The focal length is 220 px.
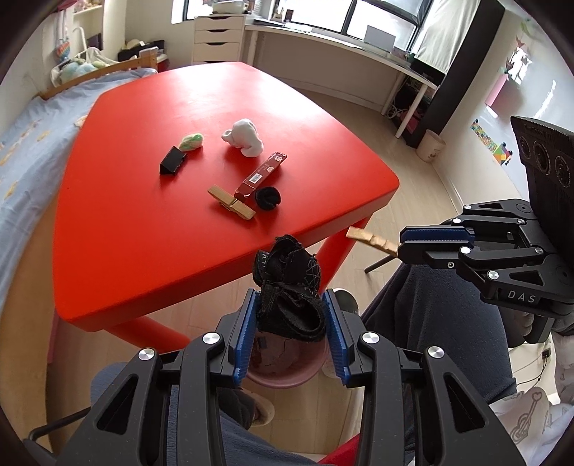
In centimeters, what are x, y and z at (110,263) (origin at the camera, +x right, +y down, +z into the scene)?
(-17.8, 2.0, 16.5)

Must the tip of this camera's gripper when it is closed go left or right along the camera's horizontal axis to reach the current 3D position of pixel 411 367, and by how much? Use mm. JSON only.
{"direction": "right", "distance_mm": 44}

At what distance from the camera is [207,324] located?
58.5cm

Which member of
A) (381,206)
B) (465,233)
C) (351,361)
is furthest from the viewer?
(381,206)

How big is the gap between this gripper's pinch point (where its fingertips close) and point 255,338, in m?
0.506

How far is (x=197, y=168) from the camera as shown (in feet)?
0.827

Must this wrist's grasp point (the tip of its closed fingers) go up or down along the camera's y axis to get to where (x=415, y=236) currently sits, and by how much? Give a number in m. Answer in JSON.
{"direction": "up", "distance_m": 0.040}

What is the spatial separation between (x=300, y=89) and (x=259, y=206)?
6.622 ft

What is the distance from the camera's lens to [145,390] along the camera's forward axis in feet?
0.149

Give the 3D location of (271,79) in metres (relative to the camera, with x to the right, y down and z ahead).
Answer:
(-0.051, -0.452, 0.488)

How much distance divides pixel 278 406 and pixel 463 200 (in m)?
1.630

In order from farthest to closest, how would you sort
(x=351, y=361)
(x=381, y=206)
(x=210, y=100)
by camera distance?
(x=210, y=100) → (x=381, y=206) → (x=351, y=361)

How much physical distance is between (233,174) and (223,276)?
0.418ft

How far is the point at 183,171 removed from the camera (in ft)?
0.804

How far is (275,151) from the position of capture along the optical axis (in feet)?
0.978

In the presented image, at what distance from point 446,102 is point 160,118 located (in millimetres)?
1854

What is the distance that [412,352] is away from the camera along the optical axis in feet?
0.228

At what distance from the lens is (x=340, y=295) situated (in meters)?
0.678

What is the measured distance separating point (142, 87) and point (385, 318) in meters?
0.796

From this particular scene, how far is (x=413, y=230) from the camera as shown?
0.146 meters

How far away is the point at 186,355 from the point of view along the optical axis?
65 millimetres

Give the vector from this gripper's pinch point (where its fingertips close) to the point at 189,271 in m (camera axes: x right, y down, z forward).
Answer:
(-0.090, -0.009, 0.052)

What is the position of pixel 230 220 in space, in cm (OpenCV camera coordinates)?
(-6.1, -2.3, 22.1)

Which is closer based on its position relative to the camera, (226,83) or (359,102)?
(226,83)

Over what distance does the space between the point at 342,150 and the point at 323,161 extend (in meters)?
0.061

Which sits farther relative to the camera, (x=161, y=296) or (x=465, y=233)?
(x=161, y=296)

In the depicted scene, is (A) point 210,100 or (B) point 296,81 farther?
(B) point 296,81
